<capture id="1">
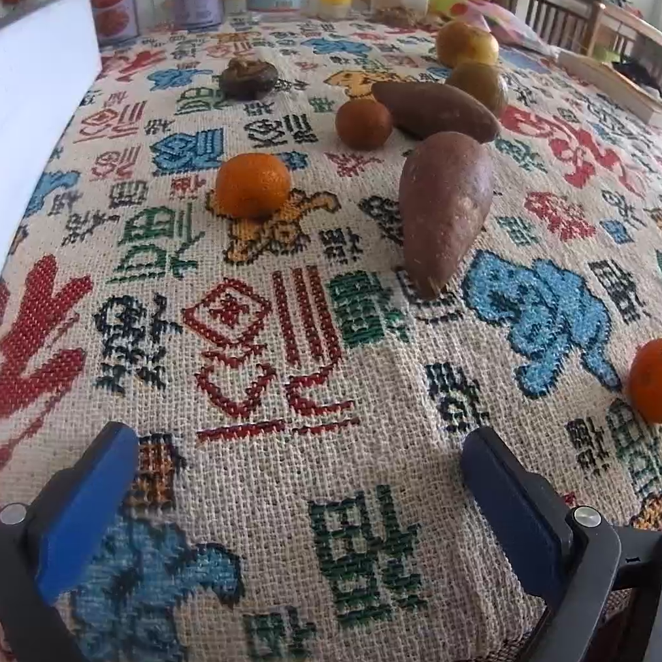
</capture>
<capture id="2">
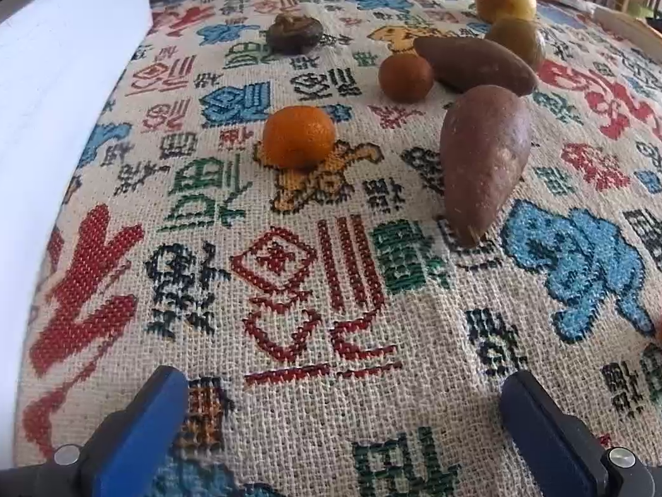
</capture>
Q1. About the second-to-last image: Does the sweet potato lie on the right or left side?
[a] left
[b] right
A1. b

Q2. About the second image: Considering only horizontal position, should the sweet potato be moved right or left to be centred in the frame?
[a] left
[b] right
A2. a

